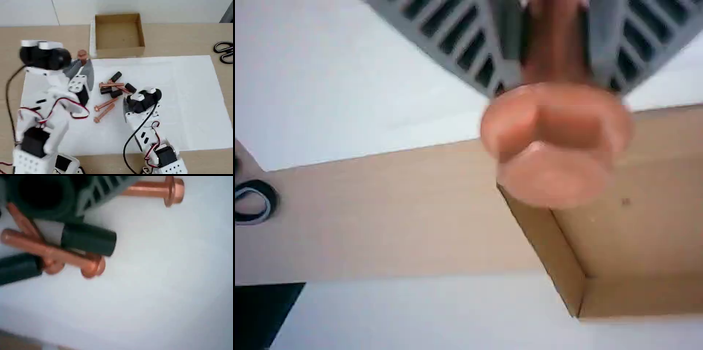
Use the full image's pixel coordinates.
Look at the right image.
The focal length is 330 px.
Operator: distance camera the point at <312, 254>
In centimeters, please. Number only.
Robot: 38.2
